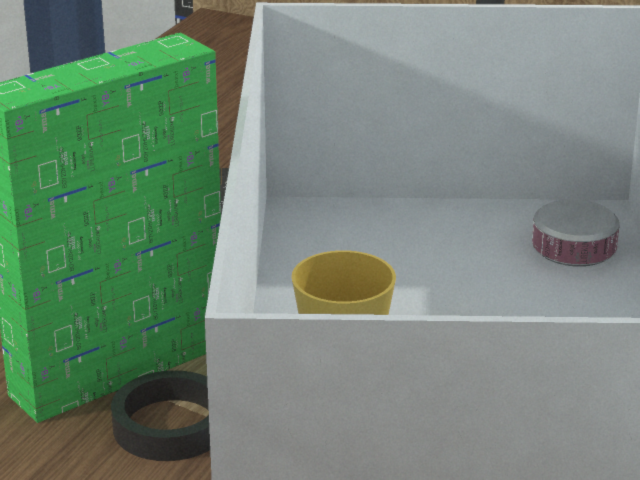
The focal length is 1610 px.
Of the can @ (575, 232) and the box @ (106, 220), which sits deeper in the scene?
In this photo, of the can @ (575, 232) and the box @ (106, 220), the more distant one is the can.

the point at (447, 459) further than 53 centimetres from cam
yes

Looking at this photo, what's the depth of the point at (119, 83)?
The estimated depth of the point at (119, 83) from the camera is 128 centimetres.

Looking at this photo, what's the depth of the point at (335, 205)?
The depth of the point at (335, 205) is 170 centimetres.

